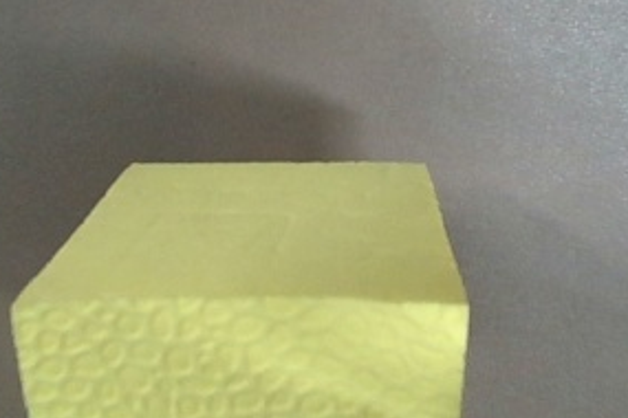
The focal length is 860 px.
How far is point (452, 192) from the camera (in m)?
0.212
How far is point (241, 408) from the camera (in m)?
0.111
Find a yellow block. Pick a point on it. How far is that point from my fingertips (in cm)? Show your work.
Where the fingertips would meet: at (268, 414), depth ≈ 16.4 cm
Yellow block: at (243, 337), depth ≈ 10.9 cm
Ahead = object depth - fingertip depth = 10.9 - 16.4 = -5.5 cm
Right of the fingertips ≈ 0.0 cm
Down from the fingertips ≈ -3.0 cm
Distance = √(ahead² + right² + down²) = √((-5.5)² + 0.0² + (-3.0)²) = 6.3 cm
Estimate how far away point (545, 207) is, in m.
0.212
